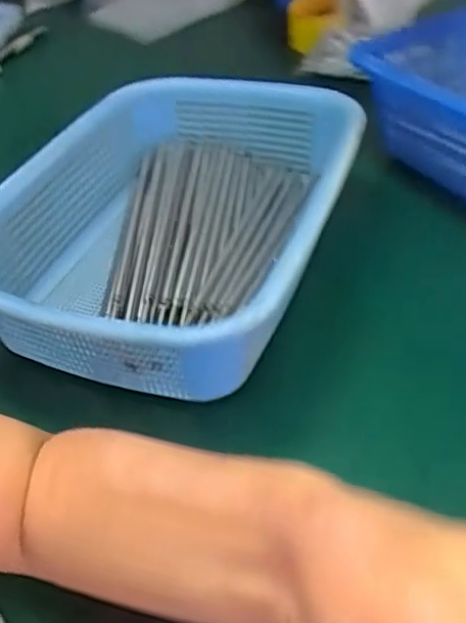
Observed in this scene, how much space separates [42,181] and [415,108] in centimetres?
31.7

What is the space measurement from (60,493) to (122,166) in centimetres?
39.2

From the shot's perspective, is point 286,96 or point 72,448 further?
point 286,96

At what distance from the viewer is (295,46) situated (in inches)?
31.25

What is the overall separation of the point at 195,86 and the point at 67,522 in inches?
16.95

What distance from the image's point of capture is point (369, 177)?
58.2 centimetres

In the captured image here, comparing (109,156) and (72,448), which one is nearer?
(72,448)

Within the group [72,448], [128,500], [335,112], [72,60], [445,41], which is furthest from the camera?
[72,60]

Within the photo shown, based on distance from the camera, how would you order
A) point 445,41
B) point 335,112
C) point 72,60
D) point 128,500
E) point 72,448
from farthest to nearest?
point 72,60, point 445,41, point 335,112, point 72,448, point 128,500

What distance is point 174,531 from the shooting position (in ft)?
0.74

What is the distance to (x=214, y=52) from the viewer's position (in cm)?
82.5

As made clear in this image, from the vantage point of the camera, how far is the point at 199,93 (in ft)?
1.90

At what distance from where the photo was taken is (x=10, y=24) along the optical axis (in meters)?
0.84

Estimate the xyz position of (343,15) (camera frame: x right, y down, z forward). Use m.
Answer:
(0.133, -0.356, 0.753)

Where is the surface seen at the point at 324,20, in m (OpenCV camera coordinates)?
(0.112, -0.356, 0.765)

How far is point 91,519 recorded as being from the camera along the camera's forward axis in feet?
0.85

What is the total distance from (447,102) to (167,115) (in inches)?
9.86

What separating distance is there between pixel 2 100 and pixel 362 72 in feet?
2.00

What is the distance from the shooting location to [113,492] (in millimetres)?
253

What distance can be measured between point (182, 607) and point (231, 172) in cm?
41.5

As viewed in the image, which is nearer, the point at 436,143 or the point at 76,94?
the point at 436,143

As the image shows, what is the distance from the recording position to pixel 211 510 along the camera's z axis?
0.701 feet

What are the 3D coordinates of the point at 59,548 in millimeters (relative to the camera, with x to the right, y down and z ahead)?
(-76, 104, 272)
